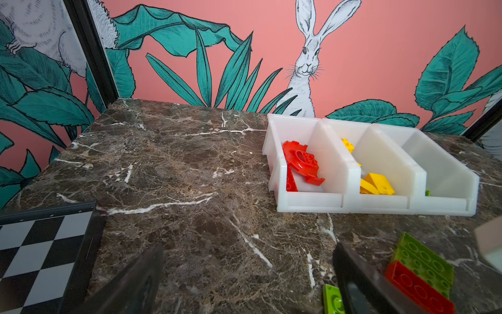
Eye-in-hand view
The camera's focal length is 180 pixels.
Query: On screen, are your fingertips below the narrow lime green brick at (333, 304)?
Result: No.
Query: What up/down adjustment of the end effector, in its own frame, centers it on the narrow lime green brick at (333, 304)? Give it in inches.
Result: In the gripper frame, the vertical correction needed to align with the narrow lime green brick at (333, 304) is 6.0 inches down.
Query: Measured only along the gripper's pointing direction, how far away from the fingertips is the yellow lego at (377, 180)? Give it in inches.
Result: The forward distance from the fingertips along the gripper's pointing direction to the yellow lego at (377, 180) is 8.3 inches.
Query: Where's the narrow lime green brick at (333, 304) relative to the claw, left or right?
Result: For alignment with the narrow lime green brick at (333, 304), the direction of travel is right.
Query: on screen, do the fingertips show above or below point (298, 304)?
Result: In the picture, the fingertips are above point (298, 304).
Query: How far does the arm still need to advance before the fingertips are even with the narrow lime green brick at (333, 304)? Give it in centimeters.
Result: Ignoring sideways offset, the narrow lime green brick at (333, 304) is ahead of the fingertips along the tool axis by 4.6 centimeters.
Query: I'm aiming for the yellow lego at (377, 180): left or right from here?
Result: Relative to my fingers, the yellow lego at (377, 180) is on my right.
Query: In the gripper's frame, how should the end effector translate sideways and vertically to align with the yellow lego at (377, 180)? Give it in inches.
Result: In gripper coordinates, pointing the fingers straight at the yellow lego at (377, 180) calls for a shift of 9.9 inches right and 4.2 inches down.
